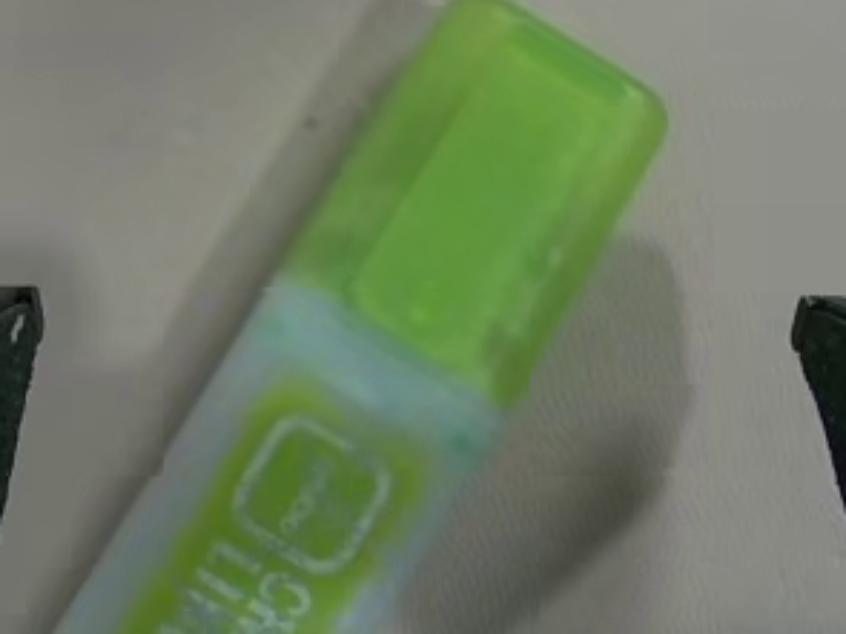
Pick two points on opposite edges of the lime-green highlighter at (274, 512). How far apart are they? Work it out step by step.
True size ≈ 2.5 cm
Opposite edges: (170, 450), (399, 587)
Apparent size = √((399 − 170)² + (587 − 450)²) = 267 px
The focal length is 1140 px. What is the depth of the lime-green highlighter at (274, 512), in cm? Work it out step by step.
Depth = focal length × true size / apparent size = 1140 × 2.5 / 267 = 10.7 cm
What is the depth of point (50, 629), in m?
0.115
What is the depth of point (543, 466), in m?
0.120
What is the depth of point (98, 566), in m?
0.107
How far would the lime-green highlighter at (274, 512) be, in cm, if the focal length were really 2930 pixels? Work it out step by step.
Depth = focal length × true size / apparent size = 2930 × 2.5 / 267 = 27.4 cm
